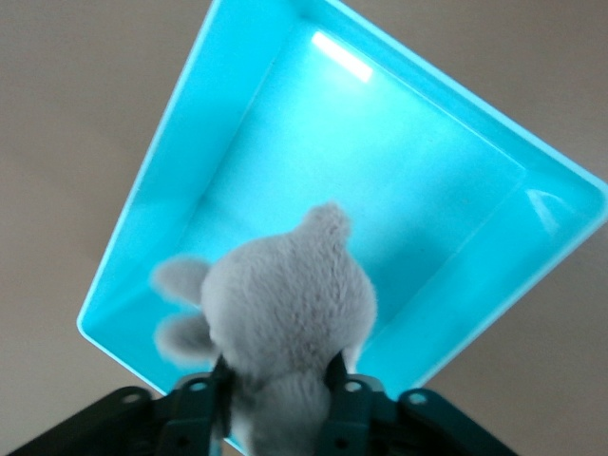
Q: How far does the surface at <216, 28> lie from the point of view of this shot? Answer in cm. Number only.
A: 21.5
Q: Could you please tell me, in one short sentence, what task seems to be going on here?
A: The gripper seems to be moving a soft toy into or out of a bin.
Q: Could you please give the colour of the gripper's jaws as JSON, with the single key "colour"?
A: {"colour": "black"}
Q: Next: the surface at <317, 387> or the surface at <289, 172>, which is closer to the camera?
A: surface at <317, 387>
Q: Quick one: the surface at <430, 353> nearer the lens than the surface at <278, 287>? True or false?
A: False
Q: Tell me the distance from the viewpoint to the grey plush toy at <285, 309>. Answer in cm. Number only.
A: 13.0
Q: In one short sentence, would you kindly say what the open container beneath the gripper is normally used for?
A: It is normally used for holding or storing items.
